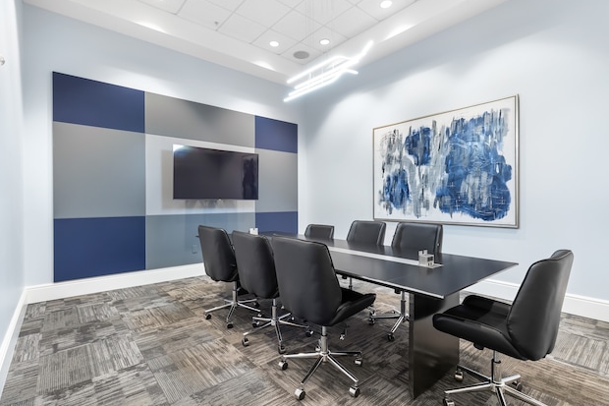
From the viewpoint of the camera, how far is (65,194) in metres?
3.92

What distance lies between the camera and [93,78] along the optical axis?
4129 millimetres

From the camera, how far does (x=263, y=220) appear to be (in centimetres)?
595

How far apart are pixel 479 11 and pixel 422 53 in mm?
844

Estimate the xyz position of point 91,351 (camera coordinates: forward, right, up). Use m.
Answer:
(2.52, -1.80, -1.26)

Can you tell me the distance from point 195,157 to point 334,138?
270 centimetres

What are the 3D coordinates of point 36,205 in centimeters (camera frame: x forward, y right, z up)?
(375, -338, -4)

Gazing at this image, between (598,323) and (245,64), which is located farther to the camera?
(245,64)

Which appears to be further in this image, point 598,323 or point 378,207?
point 378,207

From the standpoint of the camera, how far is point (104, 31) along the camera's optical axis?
13.8 feet

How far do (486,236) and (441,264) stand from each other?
204 cm

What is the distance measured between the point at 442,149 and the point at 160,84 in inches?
175

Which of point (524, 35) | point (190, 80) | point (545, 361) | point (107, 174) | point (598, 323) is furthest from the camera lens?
point (190, 80)

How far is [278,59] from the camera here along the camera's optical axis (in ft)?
18.4

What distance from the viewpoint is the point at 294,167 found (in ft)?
21.1

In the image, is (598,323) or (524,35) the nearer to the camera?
(598,323)

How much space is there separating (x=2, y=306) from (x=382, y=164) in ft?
15.7

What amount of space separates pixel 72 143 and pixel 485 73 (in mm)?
5568

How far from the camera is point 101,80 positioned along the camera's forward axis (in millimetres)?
4183

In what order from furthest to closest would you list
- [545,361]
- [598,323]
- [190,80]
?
[190,80] > [598,323] > [545,361]

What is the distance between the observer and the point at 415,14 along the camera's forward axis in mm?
4105

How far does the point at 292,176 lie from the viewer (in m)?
6.42

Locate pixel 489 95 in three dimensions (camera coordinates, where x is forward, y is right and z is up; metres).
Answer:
(3.80, 2.41, 1.39)
